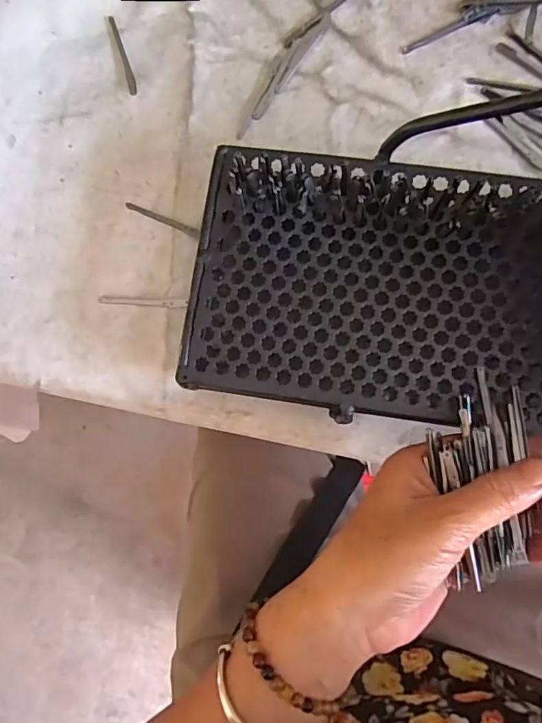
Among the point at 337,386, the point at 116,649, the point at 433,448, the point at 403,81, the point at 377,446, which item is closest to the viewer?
the point at 433,448

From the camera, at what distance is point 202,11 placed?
1.255 feet

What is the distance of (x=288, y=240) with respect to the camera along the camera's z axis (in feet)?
0.960

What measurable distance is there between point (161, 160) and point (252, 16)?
0.429 ft

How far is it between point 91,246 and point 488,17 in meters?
0.330

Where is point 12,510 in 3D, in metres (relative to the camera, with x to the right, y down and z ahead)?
(-0.501, 0.288, 0.985)

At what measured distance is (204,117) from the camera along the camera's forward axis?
36.8cm

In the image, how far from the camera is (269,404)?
0.341m

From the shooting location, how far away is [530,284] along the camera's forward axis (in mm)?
279

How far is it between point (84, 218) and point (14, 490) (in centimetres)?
79.4

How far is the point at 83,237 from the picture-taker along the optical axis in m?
0.373

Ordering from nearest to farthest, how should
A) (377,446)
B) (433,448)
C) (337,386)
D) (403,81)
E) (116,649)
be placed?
1. (433,448)
2. (337,386)
3. (377,446)
4. (403,81)
5. (116,649)

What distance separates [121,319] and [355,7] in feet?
0.933

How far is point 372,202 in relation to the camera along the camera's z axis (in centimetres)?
29.2

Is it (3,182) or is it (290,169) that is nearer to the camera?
(290,169)

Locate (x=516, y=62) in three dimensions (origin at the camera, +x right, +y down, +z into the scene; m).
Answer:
(0.174, -0.211, 0.360)

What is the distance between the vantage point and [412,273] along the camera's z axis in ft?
0.941

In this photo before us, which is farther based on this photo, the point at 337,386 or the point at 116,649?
the point at 116,649

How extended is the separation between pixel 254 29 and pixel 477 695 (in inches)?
18.82

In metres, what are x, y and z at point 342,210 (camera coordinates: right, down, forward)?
(0.041, -0.087, 0.294)

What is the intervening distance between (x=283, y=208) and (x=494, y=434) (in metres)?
0.169

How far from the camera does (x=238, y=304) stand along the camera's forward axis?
287mm

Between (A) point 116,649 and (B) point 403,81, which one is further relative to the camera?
(A) point 116,649
